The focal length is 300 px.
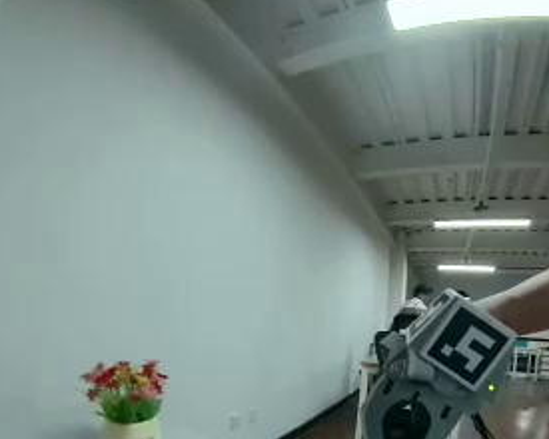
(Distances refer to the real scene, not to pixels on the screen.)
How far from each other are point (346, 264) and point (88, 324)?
8.344 feet

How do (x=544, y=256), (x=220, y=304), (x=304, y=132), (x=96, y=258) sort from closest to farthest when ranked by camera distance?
(x=96, y=258), (x=220, y=304), (x=304, y=132), (x=544, y=256)

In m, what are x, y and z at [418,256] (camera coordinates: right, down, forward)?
(2.346, 0.531, 4.645)

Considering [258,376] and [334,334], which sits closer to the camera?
[258,376]

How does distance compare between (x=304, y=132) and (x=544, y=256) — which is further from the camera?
(x=544, y=256)

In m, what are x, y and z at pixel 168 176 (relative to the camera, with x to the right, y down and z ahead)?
(-0.471, -0.204, 1.343)

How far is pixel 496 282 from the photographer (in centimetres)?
391.2

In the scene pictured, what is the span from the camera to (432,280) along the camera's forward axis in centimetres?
441.6

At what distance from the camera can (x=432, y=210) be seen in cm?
412.2

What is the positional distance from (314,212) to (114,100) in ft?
5.71

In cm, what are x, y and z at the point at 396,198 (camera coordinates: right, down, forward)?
(176.4, -34.9, 430.9)

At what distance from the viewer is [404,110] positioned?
268.4 centimetres

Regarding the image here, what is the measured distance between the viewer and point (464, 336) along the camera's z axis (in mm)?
210

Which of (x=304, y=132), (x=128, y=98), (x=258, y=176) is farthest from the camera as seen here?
(x=304, y=132)

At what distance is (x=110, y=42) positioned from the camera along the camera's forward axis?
45.01 inches

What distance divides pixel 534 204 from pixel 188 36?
424.4 centimetres

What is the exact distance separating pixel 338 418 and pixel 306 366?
2.957ft

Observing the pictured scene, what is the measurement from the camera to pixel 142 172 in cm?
122.9

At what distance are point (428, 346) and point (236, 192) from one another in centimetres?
156.8

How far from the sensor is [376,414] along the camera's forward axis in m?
0.23

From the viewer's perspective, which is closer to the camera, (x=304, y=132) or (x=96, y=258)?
(x=96, y=258)

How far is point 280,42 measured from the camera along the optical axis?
2.04 metres

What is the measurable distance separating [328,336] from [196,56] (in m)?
2.37
